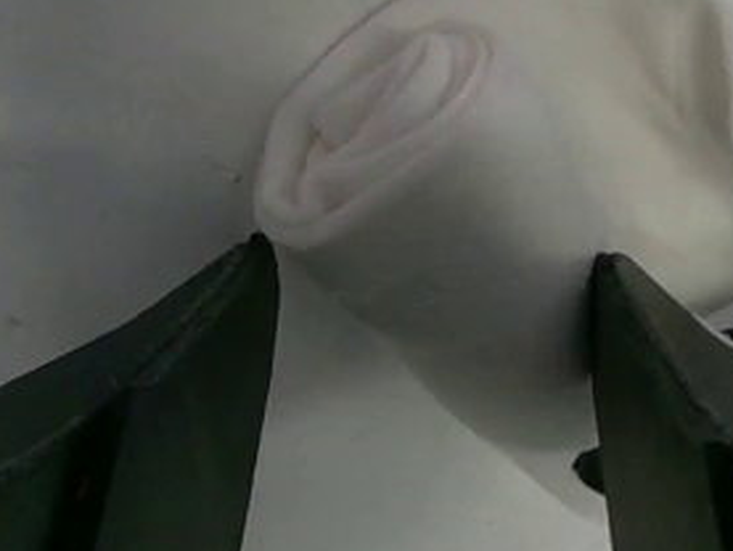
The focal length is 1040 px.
Taking depth into account, the spot at (295, 1) and the spot at (152, 390) are 7 cm apart.
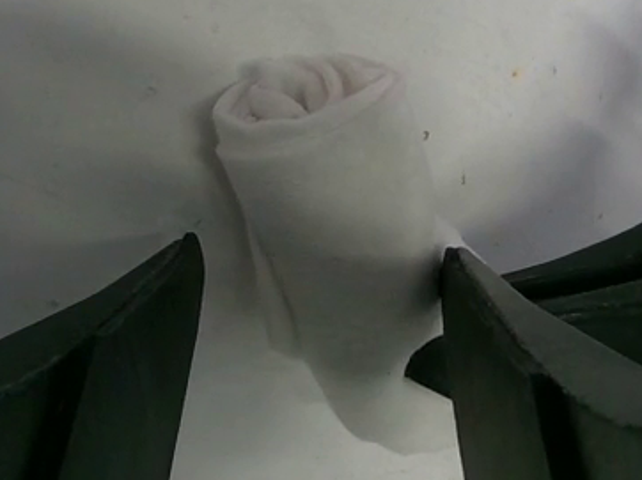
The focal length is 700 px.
Taking depth into account, the spot at (270, 38) and the spot at (254, 372) are 9 cm apart.
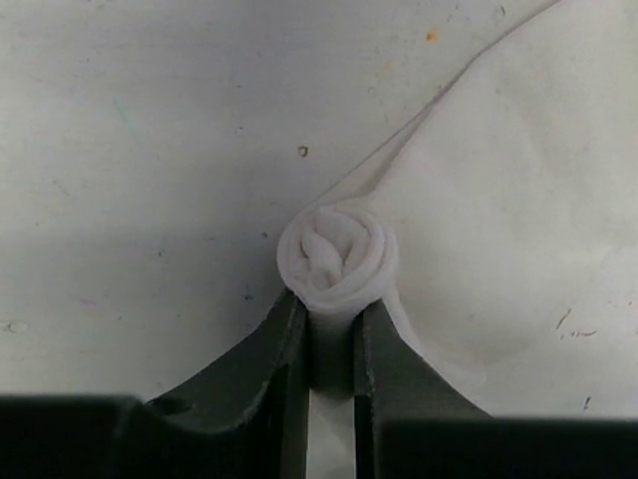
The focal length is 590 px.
Taking depth into account, the spot at (542, 299) and the spot at (230, 380) are 14 cm apart.
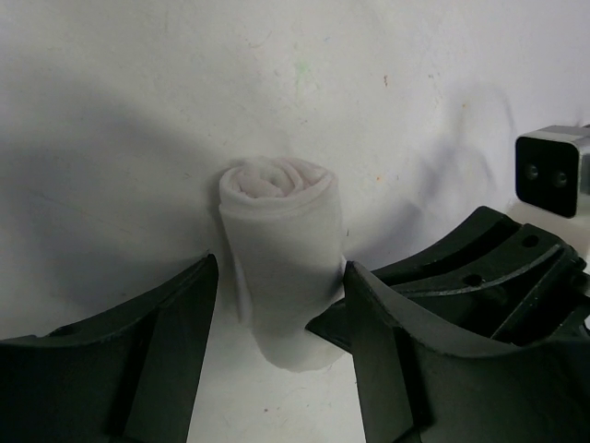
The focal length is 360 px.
Taking depth into account, the spot at (456, 293) and the spot at (442, 178) are 14 cm apart.
